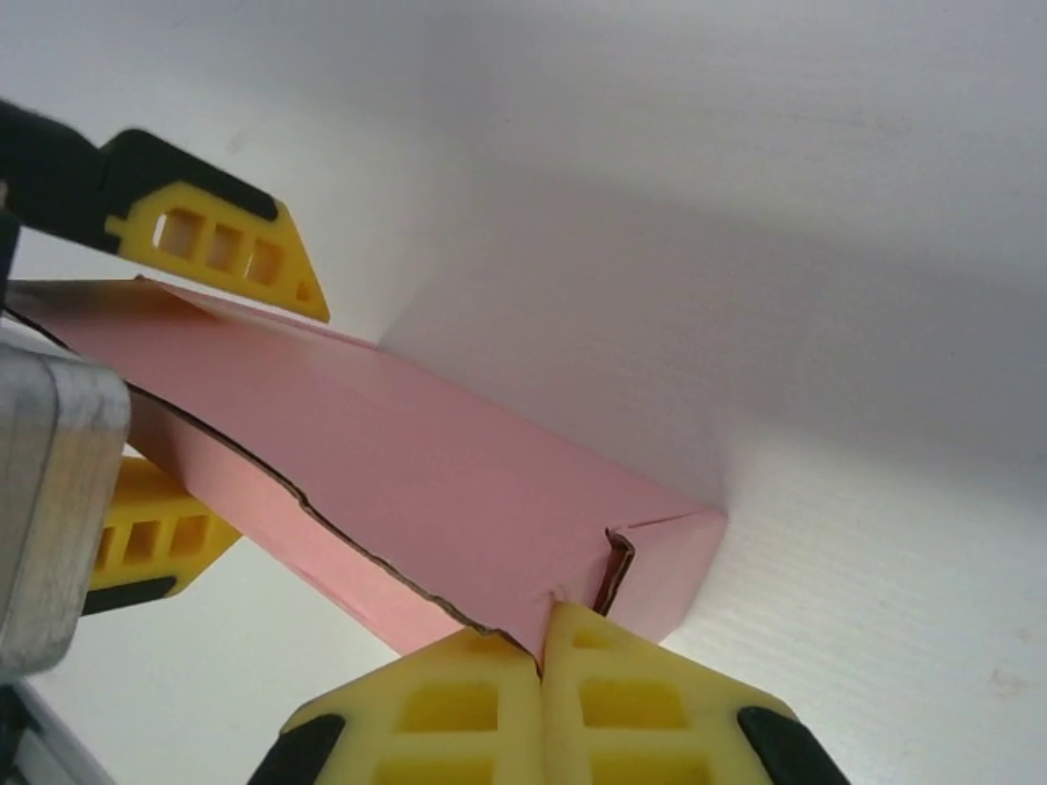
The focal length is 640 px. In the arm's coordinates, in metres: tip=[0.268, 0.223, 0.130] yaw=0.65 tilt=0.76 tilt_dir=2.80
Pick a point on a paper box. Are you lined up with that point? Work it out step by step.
Paper box: pixel (344, 475)
Spot straight below the gripper: (631, 592)
Offset right in the image ~ -0.035 m
Offset up in the image ~ 0.024 m
Image right, in the arm's axes = (cos(yaw), sin(yaw)) = (cos(0.65), sin(0.65)) = (0.796, 0.605)
Image up, in the arm's axes = (-sin(yaw), cos(yaw)) = (-0.605, 0.796)
Move = offset right * image right + offset up * image up = -0.035 * (0.796, 0.605) + 0.024 * (-0.605, 0.796) = (-0.042, -0.002) m
New position = tip + move = (0.268, 0.223) + (-0.042, -0.002) = (0.226, 0.221) m
Distance to move = sqrt((-0.042)**2 + (-0.002)**2) = 0.042 m
Lined up (within 0.02 m)? 0.042 >= 0.02, so no
